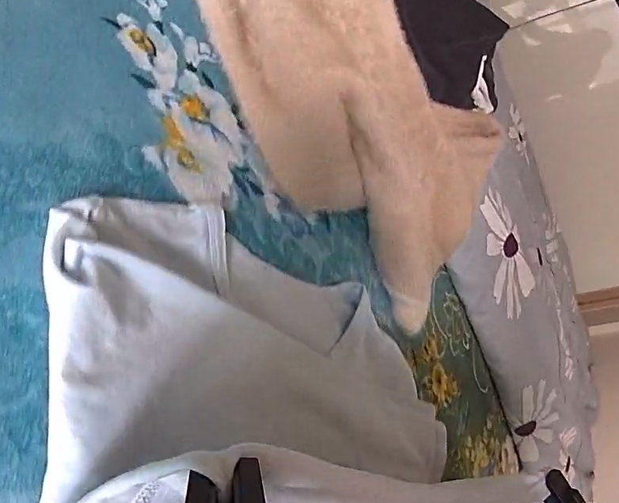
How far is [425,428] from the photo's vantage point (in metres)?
0.398

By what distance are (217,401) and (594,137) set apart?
5.666ft

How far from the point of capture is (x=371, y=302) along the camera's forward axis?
1.451ft

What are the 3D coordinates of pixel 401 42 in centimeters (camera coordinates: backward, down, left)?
(-48.6, -22.6, -10.6)

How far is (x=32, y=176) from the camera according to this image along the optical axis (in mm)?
222

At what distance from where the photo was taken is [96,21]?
289 mm

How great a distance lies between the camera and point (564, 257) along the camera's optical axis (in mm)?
1318

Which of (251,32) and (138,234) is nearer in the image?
(138,234)

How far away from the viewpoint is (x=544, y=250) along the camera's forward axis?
104.3 centimetres

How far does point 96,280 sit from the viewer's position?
0.206 metres

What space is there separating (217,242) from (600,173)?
171.6 cm

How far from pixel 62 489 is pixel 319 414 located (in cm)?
17.8

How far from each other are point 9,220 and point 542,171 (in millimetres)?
1773

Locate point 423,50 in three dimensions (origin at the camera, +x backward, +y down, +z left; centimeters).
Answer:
(-50.7, -22.8, -13.4)

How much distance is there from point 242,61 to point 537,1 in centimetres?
146.5

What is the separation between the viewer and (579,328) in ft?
4.084

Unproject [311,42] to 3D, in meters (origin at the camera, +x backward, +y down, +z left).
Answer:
(-0.355, -0.163, -0.007)

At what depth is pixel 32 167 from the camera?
223 mm

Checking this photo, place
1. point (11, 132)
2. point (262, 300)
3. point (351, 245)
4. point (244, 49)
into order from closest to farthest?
point (11, 132), point (262, 300), point (244, 49), point (351, 245)

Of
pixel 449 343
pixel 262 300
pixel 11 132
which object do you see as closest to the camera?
pixel 11 132

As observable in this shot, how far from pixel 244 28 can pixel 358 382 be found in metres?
0.303

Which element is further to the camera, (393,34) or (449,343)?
(449,343)

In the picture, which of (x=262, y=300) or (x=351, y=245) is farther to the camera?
(x=351, y=245)
